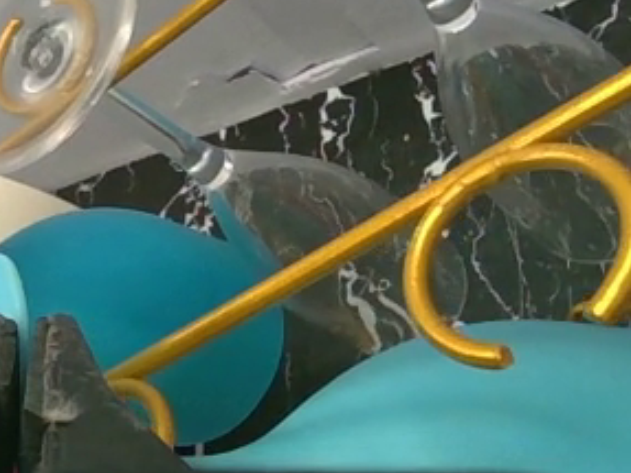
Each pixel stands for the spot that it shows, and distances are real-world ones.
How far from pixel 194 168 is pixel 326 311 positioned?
0.094 meters

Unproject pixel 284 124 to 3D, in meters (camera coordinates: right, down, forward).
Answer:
(-0.022, -0.073, 0.634)

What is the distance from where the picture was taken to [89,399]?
0.102 meters

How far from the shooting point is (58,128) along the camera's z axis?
207mm

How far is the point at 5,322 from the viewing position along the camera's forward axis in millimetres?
135

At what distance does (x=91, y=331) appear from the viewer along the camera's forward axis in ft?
0.936

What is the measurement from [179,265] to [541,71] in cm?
12.4

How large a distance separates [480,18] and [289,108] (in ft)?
1.223

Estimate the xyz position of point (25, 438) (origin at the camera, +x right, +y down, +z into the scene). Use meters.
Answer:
(-0.029, 0.021, 0.093)

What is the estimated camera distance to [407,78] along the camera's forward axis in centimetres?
59.8

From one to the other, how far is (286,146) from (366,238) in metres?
0.470

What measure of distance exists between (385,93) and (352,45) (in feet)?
0.127

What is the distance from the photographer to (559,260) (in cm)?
50.9

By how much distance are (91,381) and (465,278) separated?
1.421 ft

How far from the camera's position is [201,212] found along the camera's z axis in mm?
642

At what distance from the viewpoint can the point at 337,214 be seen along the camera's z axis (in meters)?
0.312

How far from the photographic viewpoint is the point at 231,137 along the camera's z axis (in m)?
0.657

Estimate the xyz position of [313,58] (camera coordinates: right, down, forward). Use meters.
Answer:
(-0.004, -0.113, 0.625)
